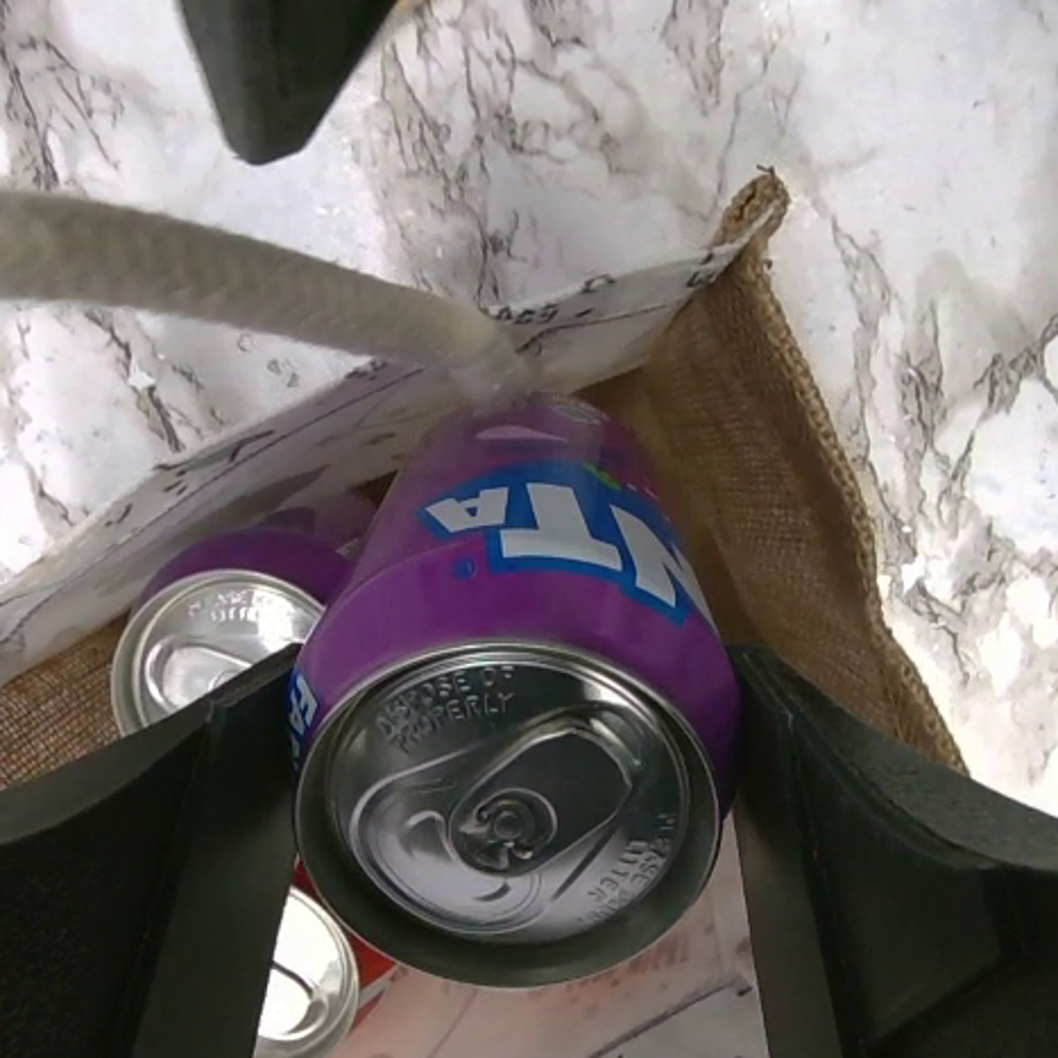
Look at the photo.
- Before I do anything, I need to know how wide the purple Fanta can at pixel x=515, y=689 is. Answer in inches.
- 2.3 in wide.
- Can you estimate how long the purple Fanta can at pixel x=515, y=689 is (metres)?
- I'd put the purple Fanta can at pixel x=515, y=689 at 0.098 m.
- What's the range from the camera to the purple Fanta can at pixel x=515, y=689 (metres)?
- Somewhere near 0.105 m.
